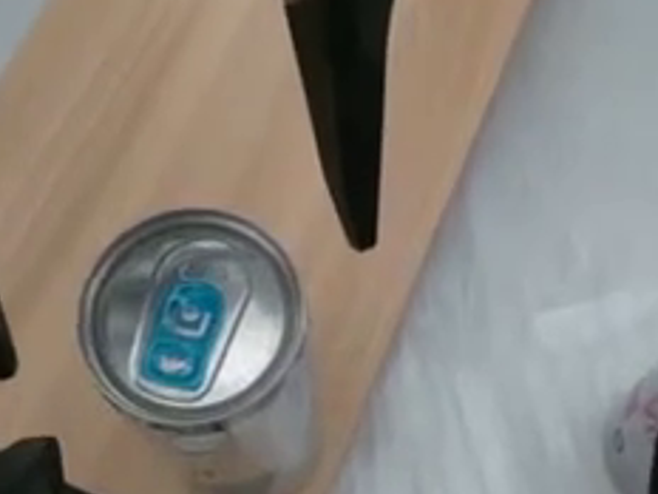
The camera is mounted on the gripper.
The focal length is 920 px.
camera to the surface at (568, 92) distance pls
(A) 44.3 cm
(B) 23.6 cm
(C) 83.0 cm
A
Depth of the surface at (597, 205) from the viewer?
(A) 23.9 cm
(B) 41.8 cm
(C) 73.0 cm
B
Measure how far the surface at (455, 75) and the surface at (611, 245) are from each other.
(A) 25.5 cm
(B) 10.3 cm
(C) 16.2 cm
B
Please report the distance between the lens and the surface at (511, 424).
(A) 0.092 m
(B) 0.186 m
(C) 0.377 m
C
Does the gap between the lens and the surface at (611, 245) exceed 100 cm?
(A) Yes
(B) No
B
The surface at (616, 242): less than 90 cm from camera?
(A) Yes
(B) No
A
